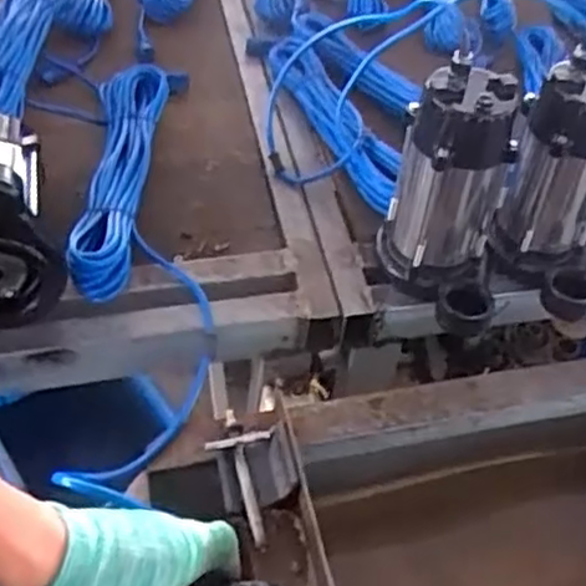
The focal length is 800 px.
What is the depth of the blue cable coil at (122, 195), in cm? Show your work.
Endpoints: (140, 64), (88, 301)
True size ≈ 27.3 cm
Size in the image = √((140 - 88)² + (301 - 64)²) = 243 px
Distance from the camera = focal length · true size / size in the image = 800 · 27.3 / 243 = 89.9 cm
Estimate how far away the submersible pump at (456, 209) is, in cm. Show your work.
Endpoints: (476, 62), (439, 327)
True size ≈ 26.5 cm
Size in the image = √((476 - 439)² + (327 - 62)²) = 268 px
Distance from the camera = focal length · true size / size in the image = 800 · 26.5 / 268 = 79.1 cm
